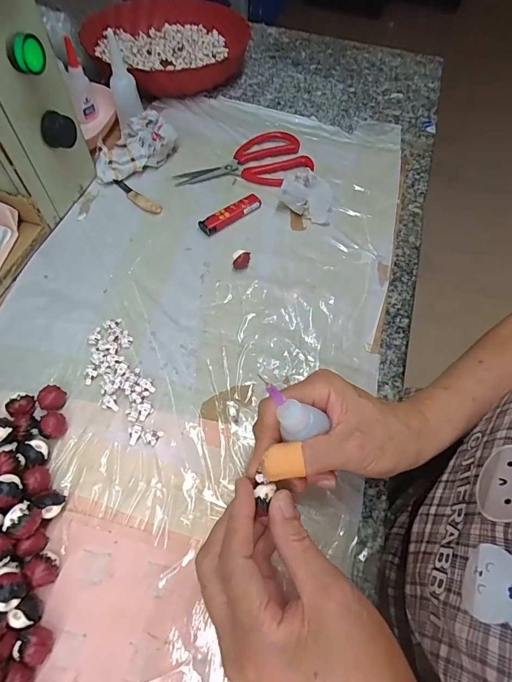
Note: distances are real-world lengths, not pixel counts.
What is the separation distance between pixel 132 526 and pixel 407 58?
0.829 m

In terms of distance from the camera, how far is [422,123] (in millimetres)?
570

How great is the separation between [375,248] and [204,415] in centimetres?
25.8

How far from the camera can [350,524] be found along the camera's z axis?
281 mm

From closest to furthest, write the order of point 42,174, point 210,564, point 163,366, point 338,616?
point 338,616 → point 210,564 → point 163,366 → point 42,174

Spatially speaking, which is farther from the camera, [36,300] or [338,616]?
[36,300]

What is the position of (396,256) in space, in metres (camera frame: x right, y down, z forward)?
(0.157, -0.094, 0.427)

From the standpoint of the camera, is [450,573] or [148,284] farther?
[148,284]

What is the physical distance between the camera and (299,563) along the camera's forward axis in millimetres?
201

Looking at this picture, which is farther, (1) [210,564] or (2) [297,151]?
(2) [297,151]

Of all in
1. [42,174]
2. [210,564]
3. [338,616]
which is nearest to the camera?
[338,616]

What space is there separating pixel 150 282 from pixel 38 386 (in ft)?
0.454

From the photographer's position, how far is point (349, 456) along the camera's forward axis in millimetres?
228

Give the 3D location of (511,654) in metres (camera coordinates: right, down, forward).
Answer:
(0.104, 0.128, 0.156)

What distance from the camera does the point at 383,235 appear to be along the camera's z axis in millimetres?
429

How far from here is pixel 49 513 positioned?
0.857ft

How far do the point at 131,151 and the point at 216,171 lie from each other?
0.339 feet

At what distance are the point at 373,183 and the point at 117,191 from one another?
1.022 ft

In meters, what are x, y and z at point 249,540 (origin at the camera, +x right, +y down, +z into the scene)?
(-0.003, 0.104, 0.200)

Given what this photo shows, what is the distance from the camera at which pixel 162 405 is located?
0.317 m

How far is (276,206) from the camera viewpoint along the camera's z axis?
44.1cm

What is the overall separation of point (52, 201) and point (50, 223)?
0.023 metres

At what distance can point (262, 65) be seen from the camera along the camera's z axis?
0.645 metres
